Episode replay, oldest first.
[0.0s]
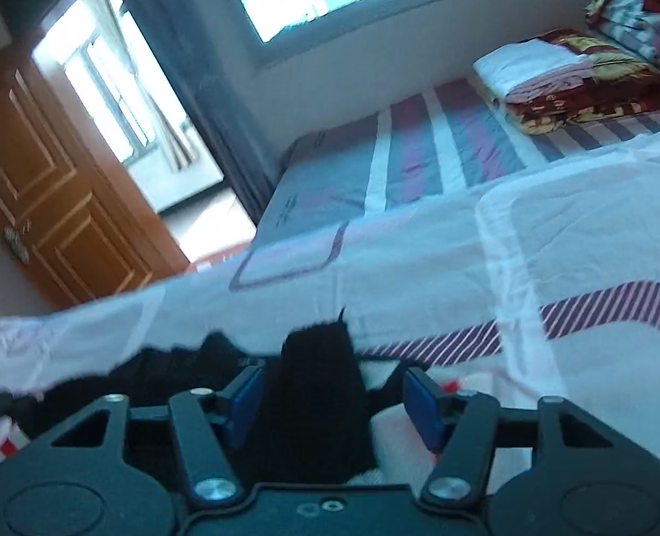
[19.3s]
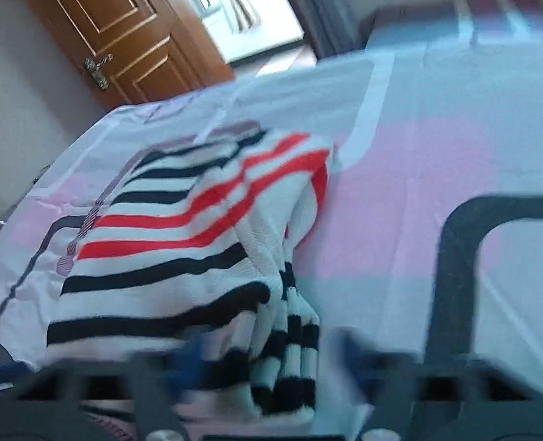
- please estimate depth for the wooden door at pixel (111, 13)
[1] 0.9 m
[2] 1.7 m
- [2]
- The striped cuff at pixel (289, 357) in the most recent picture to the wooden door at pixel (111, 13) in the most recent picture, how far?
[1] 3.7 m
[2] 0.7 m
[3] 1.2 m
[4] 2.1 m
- [4]
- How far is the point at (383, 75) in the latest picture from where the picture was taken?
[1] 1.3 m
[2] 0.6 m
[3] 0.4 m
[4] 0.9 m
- [3]
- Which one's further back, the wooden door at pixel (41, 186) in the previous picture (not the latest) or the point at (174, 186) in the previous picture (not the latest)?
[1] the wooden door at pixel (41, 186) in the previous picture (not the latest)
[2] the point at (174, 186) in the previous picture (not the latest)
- [2]
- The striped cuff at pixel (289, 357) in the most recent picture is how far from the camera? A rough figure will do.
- 0.2 m
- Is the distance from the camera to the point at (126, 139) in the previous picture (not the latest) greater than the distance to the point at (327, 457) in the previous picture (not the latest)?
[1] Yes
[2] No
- [1]
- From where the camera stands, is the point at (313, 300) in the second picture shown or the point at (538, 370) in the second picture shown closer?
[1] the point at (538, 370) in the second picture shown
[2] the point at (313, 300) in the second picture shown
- [1]
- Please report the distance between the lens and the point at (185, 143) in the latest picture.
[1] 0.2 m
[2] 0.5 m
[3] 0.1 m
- [2]
